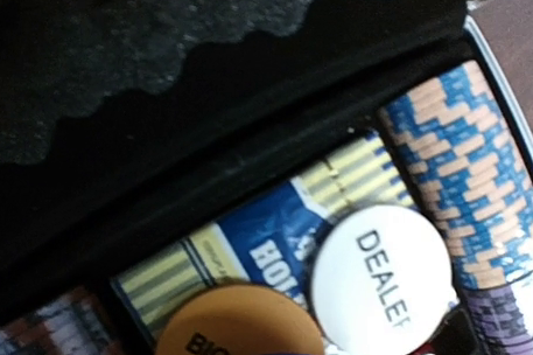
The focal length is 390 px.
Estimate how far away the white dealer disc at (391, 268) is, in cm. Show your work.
Physical size ≈ 4.7 cm
Edge pixels: (339, 346), (424, 219)
Apparent size = √((424 − 339)² + (346 − 219)²) = 153 px
Distance from the camera = focal length × physical size ÷ apparent size = 390 × 4.7 ÷ 153 = 12.0 cm
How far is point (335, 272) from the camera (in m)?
0.111
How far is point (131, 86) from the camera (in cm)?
8.1
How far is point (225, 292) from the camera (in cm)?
10.2
